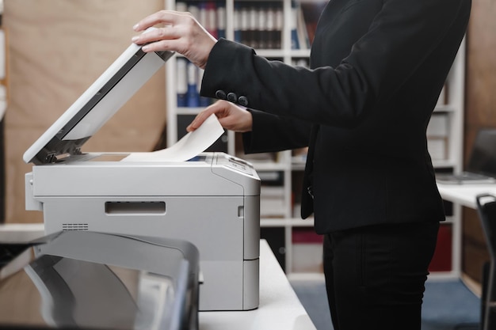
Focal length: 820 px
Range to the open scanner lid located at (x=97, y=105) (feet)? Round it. around 5 ft
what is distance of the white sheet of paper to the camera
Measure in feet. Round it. around 5 ft
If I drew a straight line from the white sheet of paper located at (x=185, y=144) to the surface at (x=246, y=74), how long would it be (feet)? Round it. around 1 ft
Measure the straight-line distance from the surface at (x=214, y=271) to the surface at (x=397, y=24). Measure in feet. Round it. around 2 ft
